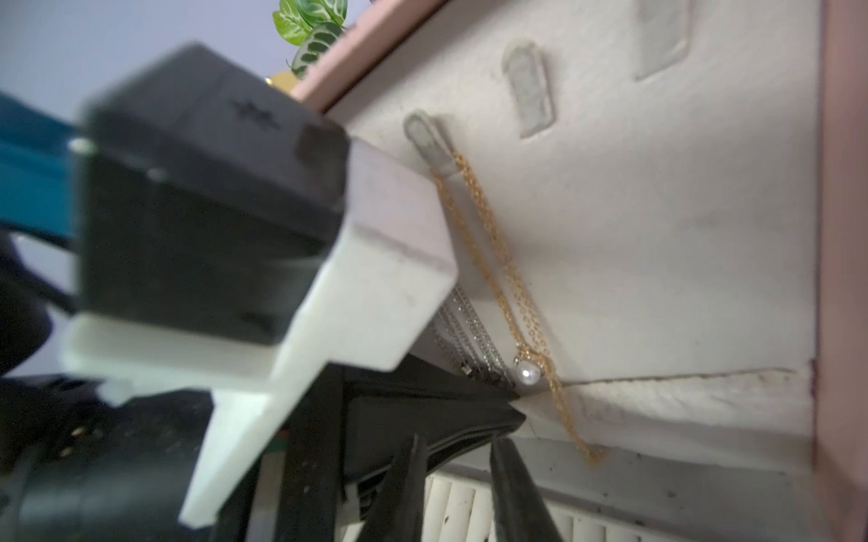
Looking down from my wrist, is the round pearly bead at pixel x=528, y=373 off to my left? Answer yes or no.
no
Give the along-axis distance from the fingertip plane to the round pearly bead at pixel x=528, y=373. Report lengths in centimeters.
4.4 cm ahead.
